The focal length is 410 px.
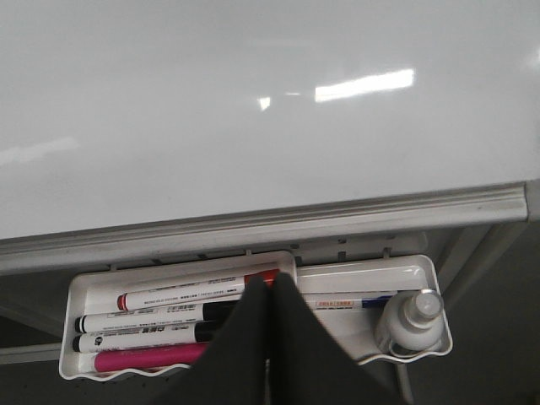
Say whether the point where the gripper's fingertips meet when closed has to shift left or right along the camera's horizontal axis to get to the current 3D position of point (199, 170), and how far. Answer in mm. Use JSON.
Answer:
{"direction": "left", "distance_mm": 37}

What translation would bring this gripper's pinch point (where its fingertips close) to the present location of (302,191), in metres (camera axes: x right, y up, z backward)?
(0.014, 0.033, -0.088)

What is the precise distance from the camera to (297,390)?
0.064 m

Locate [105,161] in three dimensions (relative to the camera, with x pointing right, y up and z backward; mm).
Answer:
(-82, 16, -204)

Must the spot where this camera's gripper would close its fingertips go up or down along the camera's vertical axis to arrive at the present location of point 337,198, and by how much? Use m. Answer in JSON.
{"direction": "up", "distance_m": 0.029}

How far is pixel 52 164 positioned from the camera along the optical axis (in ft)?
0.676

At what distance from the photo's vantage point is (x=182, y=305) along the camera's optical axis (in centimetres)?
35.7

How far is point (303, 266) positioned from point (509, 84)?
23.9cm

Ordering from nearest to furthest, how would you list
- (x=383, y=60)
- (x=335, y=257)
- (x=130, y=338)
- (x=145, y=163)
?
(x=383, y=60) < (x=145, y=163) < (x=130, y=338) < (x=335, y=257)

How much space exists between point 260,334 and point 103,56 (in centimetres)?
15.7

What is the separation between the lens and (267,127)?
7.68 inches

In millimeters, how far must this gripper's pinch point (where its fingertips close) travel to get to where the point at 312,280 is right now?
269

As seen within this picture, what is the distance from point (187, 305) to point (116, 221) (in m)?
0.162

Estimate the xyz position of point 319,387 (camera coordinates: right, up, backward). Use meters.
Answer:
(0.007, -0.030, -0.065)

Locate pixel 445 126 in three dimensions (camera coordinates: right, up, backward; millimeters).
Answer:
(79, 31, -191)

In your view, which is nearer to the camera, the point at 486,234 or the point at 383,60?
the point at 383,60

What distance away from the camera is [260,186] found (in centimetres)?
20.5

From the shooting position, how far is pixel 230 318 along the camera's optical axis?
89mm

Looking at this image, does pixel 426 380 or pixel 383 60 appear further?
pixel 426 380

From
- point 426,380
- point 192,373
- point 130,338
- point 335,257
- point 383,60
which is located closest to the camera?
point 192,373

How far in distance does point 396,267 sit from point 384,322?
0.293 feet

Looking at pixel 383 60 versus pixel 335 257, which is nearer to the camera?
pixel 383 60

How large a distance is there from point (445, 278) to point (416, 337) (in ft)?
0.538

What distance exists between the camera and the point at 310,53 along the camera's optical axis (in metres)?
0.184

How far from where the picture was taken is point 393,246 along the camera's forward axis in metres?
0.369

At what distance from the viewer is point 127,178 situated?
0.207 meters

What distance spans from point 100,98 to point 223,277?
0.211m
